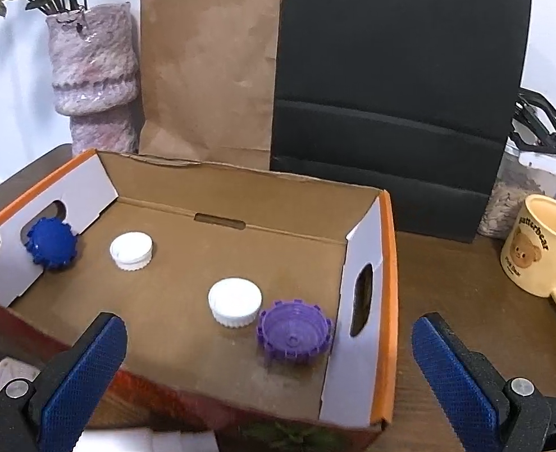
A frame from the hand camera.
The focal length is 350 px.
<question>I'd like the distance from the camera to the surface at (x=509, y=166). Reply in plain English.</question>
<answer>The depth is 31.2 cm.</answer>
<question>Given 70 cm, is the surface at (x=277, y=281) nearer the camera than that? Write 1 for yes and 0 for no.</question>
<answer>1</answer>
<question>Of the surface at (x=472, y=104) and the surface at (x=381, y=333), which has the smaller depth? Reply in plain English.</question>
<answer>Going with the surface at (x=381, y=333).</answer>
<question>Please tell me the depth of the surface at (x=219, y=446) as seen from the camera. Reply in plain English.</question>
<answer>17.9 cm.</answer>
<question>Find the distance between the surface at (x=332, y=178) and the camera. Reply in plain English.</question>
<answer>About 36.8 cm from the camera.</answer>
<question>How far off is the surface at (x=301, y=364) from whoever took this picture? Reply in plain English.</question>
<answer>The depth is 23.2 cm.</answer>
